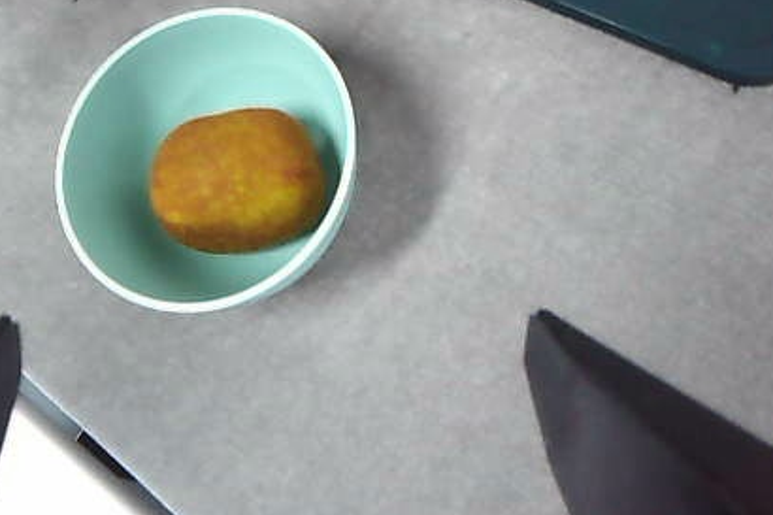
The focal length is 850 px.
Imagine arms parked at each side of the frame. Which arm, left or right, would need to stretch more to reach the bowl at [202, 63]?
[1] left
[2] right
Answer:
[2]
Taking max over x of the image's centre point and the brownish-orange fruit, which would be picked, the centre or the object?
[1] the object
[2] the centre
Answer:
[2]
